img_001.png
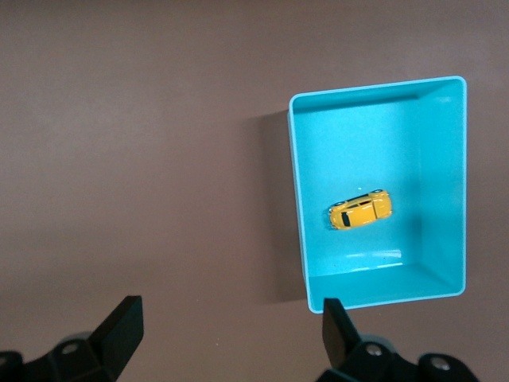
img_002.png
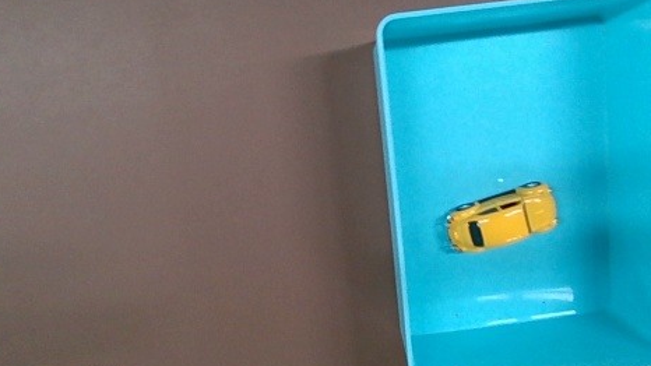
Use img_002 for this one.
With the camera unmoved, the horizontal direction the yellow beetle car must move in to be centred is left.
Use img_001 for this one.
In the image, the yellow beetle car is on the right.
